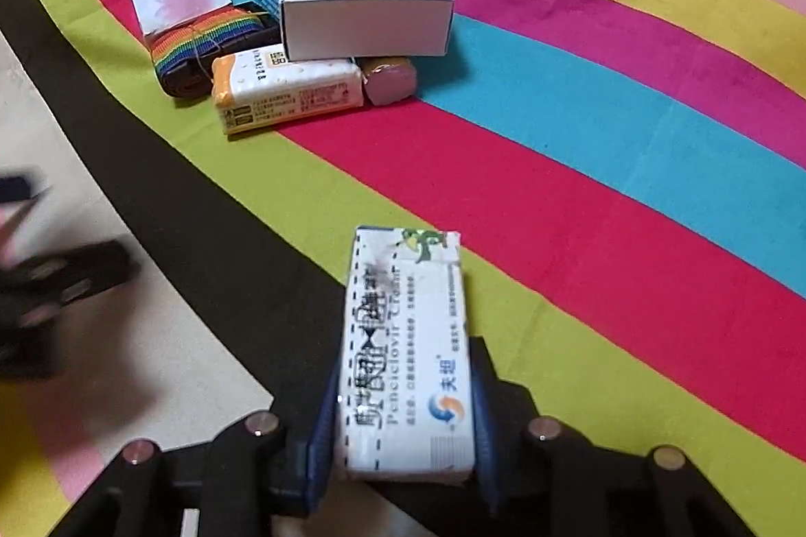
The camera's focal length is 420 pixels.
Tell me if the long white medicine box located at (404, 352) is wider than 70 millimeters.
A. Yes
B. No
B
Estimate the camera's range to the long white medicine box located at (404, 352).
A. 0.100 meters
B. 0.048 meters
A
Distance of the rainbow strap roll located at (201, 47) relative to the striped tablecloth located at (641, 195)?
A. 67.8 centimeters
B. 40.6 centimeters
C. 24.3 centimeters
C
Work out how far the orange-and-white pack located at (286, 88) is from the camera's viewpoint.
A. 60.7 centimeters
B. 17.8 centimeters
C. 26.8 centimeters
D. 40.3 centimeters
B
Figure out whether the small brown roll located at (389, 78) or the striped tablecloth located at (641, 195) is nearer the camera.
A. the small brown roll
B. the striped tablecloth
B
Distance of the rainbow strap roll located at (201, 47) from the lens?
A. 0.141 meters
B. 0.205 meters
B
